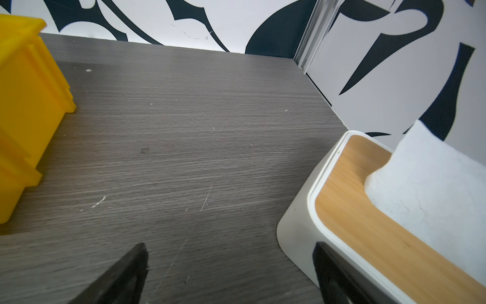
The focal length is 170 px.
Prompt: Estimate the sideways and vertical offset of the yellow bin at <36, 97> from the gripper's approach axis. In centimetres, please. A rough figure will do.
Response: The gripper should go 18 cm left and 6 cm up.

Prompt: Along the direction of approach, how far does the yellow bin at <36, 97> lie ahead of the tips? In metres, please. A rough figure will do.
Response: Roughly 0.10 m.

